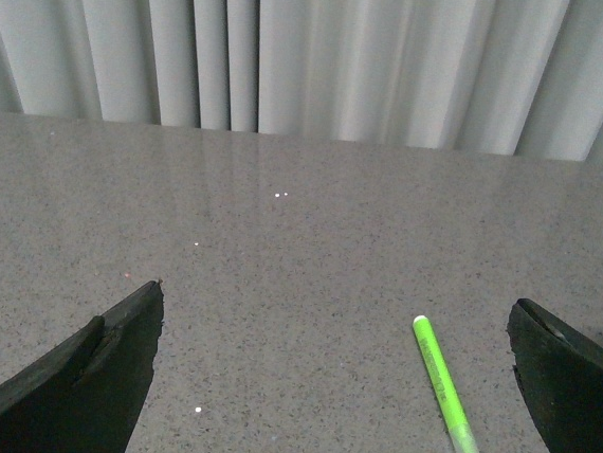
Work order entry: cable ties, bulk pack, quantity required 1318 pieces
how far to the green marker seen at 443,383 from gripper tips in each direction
10.3 centimeters to the right, 20.4 centimeters down and 13.2 centimeters forward
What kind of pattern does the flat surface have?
It is covered in fine speckles, with a few brighter white spots.
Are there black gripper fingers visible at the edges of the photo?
Yes, on both sides.
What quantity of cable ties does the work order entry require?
The work order requires 1318 pieces.
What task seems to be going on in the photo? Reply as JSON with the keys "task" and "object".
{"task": "approaching an object, probably to pick it up", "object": "thin green stick-like item"}
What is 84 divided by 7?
It is 12.
